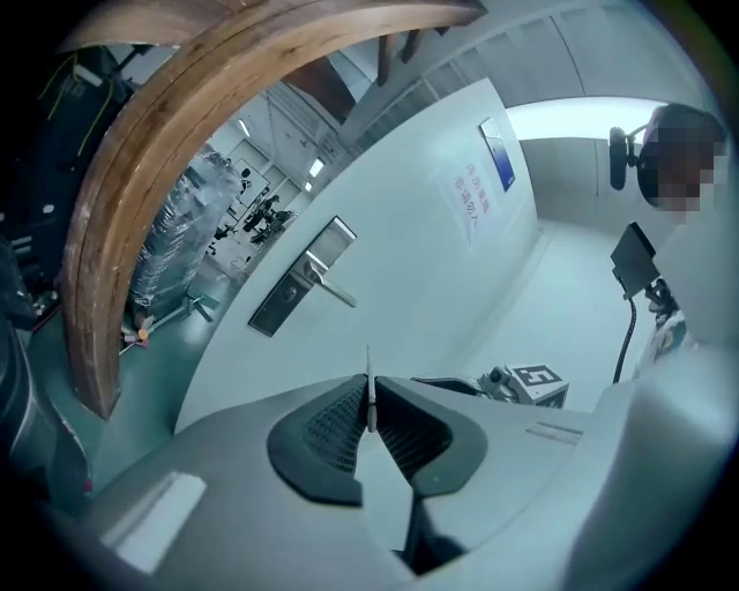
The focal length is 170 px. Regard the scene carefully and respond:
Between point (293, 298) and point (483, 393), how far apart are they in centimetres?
40.1

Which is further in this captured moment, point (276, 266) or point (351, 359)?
point (351, 359)

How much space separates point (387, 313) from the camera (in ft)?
1.700

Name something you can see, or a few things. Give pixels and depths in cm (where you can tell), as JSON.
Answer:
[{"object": "thin key", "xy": [371, 363]}, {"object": "door", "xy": [439, 289], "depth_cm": 56.6}]

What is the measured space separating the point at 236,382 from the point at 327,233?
1.643ft

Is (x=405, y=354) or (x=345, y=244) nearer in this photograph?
(x=345, y=244)

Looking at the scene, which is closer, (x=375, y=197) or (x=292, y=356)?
(x=375, y=197)

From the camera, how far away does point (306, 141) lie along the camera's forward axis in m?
2.400

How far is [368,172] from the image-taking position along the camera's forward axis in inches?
13.89

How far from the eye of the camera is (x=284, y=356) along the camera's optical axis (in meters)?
0.440

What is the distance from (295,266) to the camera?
1.195 feet

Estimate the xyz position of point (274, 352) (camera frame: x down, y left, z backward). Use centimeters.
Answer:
(16.2, 25.6, -42.5)

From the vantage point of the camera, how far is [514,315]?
0.687 m

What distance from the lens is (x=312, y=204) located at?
13.25 inches

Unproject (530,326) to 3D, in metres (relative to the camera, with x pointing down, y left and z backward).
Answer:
(0.151, -0.733, -0.617)

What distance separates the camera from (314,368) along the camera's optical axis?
493 millimetres

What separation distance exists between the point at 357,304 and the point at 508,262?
75.5cm

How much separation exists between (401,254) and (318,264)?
0.221 meters
